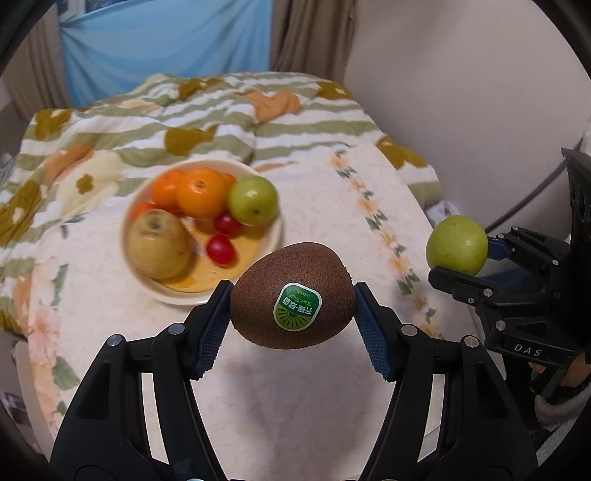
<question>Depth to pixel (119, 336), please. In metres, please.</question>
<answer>It's 0.061 metres away.</answer>
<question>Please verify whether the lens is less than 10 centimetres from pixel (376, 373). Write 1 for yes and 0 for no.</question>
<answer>0</answer>
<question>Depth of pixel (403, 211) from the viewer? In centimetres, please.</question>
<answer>Depth: 32.1 centimetres.</answer>
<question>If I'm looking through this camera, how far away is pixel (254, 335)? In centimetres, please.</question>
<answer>It's 9.6 centimetres away.</answer>
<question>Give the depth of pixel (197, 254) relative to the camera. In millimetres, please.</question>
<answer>Close to 245 millimetres.</answer>
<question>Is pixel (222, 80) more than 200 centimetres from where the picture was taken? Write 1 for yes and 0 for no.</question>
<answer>0</answer>
